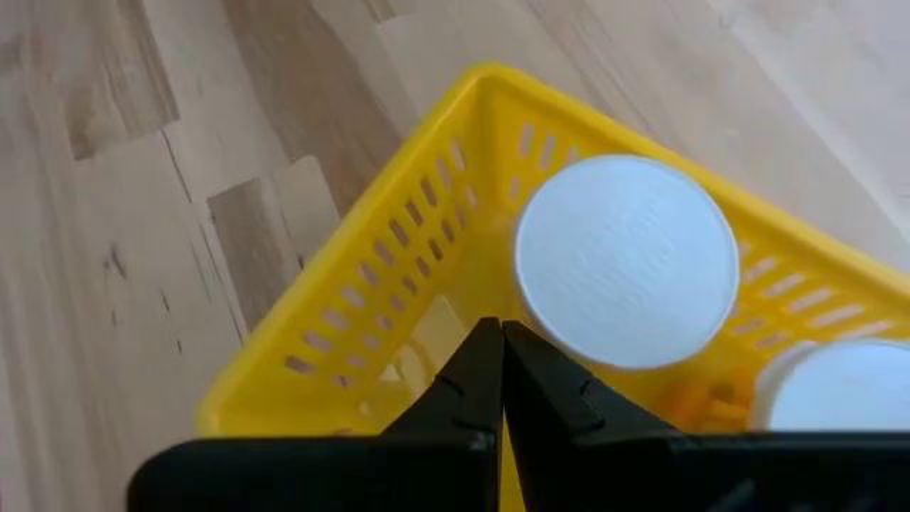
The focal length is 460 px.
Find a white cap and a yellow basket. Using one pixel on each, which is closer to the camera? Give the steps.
White cap: at (627, 260), depth ~ 8.7 cm
Yellow basket: at (374, 315), depth ~ 12.9 cm
Compare the depths: 8.7 < 12.9
Answer: white cap
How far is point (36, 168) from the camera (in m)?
0.180
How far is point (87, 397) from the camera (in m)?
0.152
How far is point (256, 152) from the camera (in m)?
0.179
